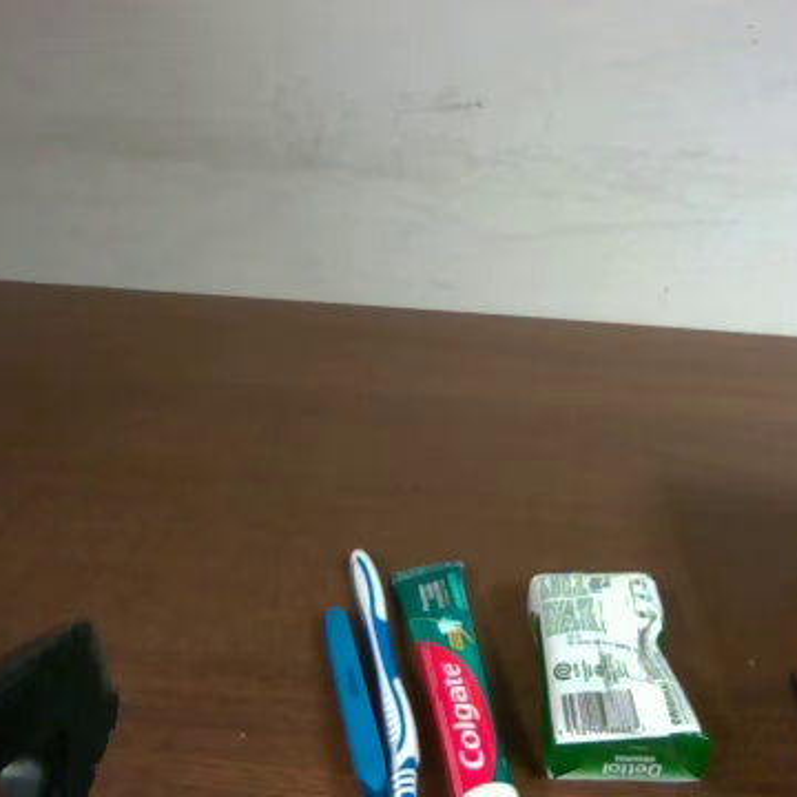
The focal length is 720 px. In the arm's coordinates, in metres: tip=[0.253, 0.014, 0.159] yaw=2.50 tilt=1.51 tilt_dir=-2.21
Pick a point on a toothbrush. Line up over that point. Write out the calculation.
Toothbrush: at (388, 687)
Spot straight below the gripper: below the picture
Error right in the picture ≈ -0.020 m
Error up in the picture ≈ 0.121 m
Picture right, in the arm's axes = (cos(yaw), sin(yaw)) = (cos(2.50), sin(2.50)) = (-0.801, 0.598)
Picture up, in the arm's axes = (-sin(yaw), cos(yaw)) = (-0.598, -0.801)
Move = error right × picture right + error up × picture up = -0.020 × (-0.801, 0.598) + 0.121 × (-0.598, -0.801) = (-0.056, -0.109) m
Target = tip + move = (0.253, 0.014) + (-0.056, -0.109) = (0.197, -0.095) m
Length of the move = √((-0.056)² + (-0.109)²) = 0.123 m
Lined up before moving (within 0.02 m)? 0.123 ≥ 0.02, so no
